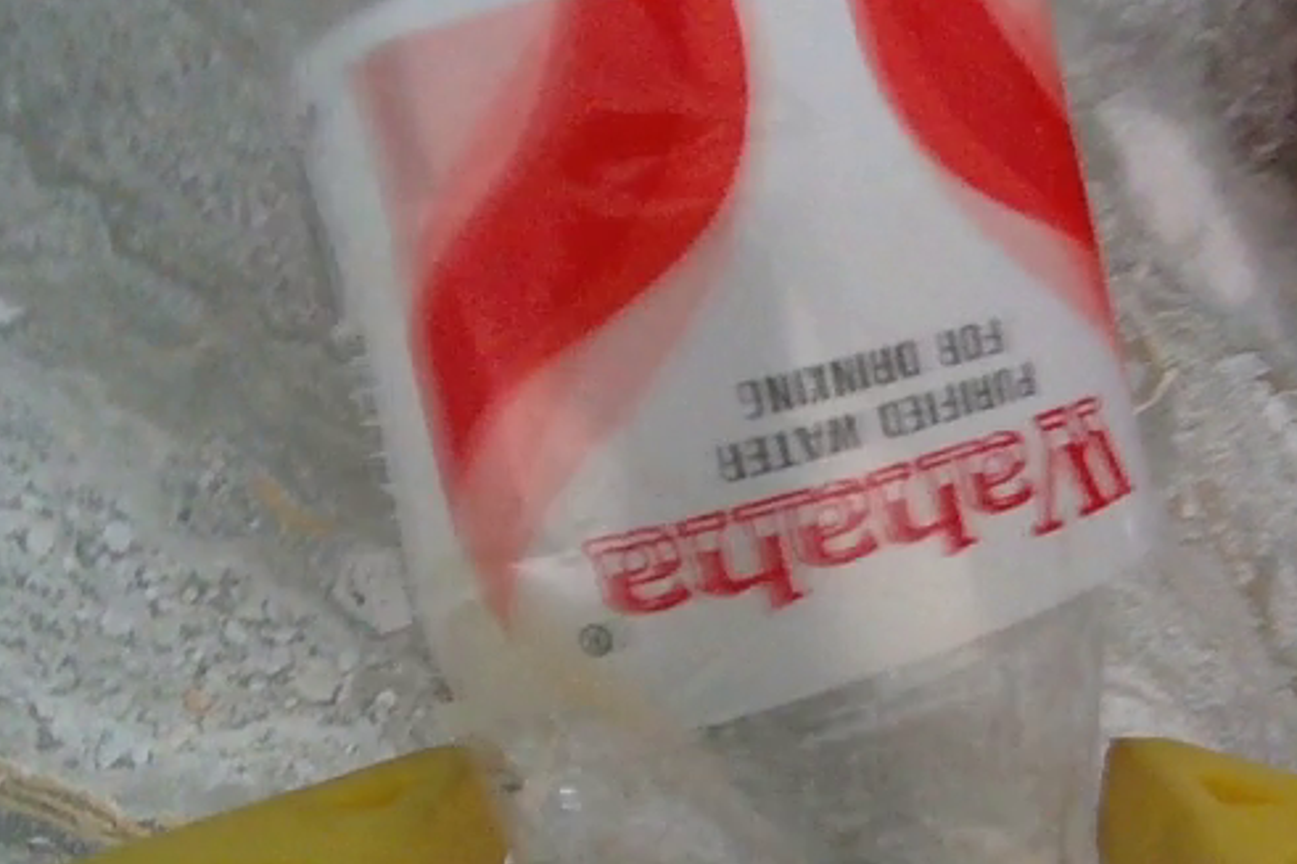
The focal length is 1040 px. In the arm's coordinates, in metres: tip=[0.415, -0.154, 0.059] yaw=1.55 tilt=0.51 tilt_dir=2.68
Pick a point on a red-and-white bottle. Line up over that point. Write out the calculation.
Red-and-white bottle: at (733, 302)
Where the gripper would land: (798, 801)
Error right in the image ~ -0.011 m
Error up in the image ~ 0.042 m
Image right, in the arm's axes = (cos(yaw), sin(yaw)) = (cos(1.55), sin(1.55)) = (0.021, 1.000)
Image up, in the arm's axes = (-sin(yaw), cos(yaw)) = (-1.000, 0.021)
Move = error right * image right + error up * image up = -0.011 * (0.021, 1.000) + 0.042 * (-1.000, 0.021) = (-0.042, -0.010) m
New position = tip + move = (0.415, -0.154) + (-0.042, -0.010) = (0.373, -0.164) m
Length of the move = sqrt((-0.042)**2 + (-0.010)**2) = 0.043 m
Lined up to begin with (within 0.02 m)? 0.043 >= 0.02, so no
